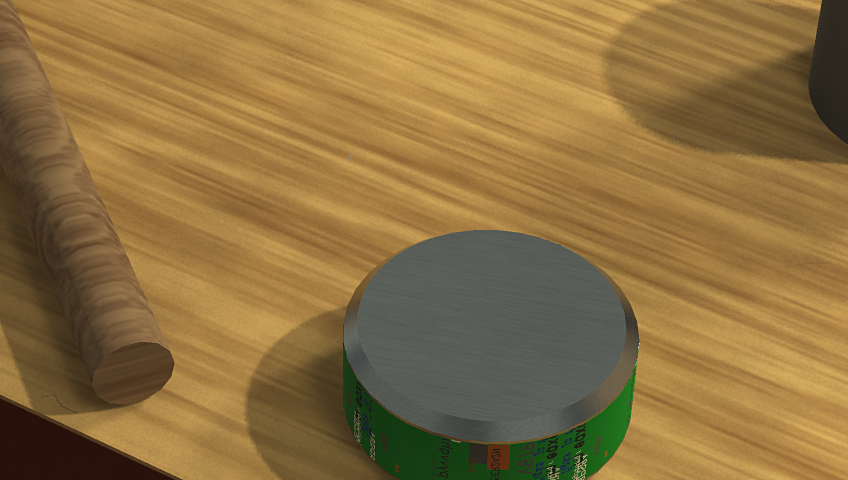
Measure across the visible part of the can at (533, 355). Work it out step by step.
Physical size ≈ 8.3 cm
Endpoints: (343, 355), (637, 355)
Size in the image = 637 − 343 = 294 px
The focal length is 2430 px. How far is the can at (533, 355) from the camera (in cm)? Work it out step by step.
Depth = focal length × physical size / size in the image = 2430 × 8.3 / 294 = 68.6 cm
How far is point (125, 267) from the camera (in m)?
0.725
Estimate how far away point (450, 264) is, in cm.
71.0
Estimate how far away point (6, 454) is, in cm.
158.2
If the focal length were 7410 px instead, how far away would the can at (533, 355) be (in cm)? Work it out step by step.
Depth = focal length × physical size / size in the image = 7410 × 8.3 / 294 = 209.2 cm
